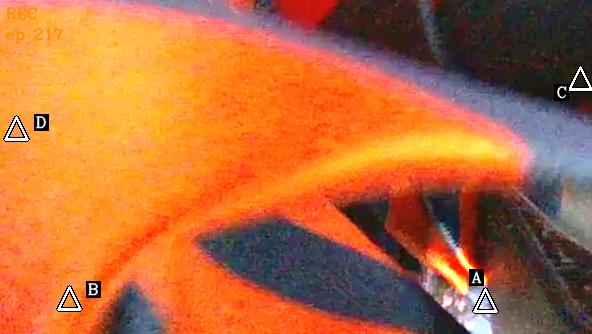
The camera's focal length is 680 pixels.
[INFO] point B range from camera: 2.4 inches
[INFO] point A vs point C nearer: point C
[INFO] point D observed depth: 2.4 inches
